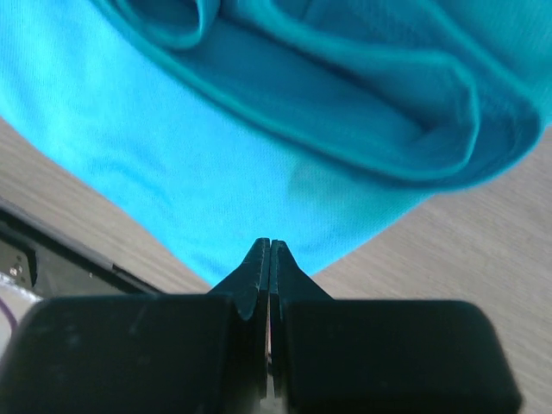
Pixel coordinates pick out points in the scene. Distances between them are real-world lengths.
As the crow flies, the spot at (196,252) to the spot at (116,366) is 7.7 inches.
The distance between the camera and the spot at (317,132) comes out to 5.2 inches.
In this image, the depth of the spot at (448,45) is roughly 4.6 inches.
Comparing how far the spot at (374,227) and the spot at (299,99) are from the camera, the farther is the spot at (374,227).
The photo places the spot at (350,321) at a depth of 1.3 inches.
Looking at the spot at (196,252) and the spot at (116,366), the one further back is the spot at (196,252).
